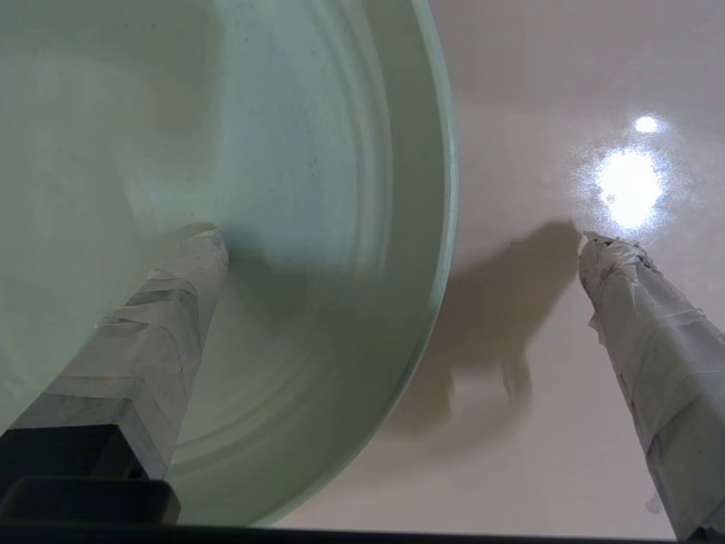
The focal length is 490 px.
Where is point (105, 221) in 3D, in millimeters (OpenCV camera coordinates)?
(-104, -21, 196)

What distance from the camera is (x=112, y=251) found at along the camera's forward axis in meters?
0.199

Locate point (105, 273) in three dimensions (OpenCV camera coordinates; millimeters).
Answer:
(-106, 0, 201)

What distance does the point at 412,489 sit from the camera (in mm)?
237

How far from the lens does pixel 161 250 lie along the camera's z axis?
0.198m

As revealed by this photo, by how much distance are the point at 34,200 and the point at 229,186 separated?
73mm

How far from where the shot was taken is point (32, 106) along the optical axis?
17.5cm

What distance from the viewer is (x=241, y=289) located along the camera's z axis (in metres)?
0.188

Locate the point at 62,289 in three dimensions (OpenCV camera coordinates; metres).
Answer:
(-0.120, 0.007, 0.194)

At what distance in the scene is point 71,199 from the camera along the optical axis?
19.1 centimetres

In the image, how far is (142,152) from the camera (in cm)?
19.1

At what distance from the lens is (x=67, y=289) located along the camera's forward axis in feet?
0.640

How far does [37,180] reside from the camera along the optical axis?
7.17 inches
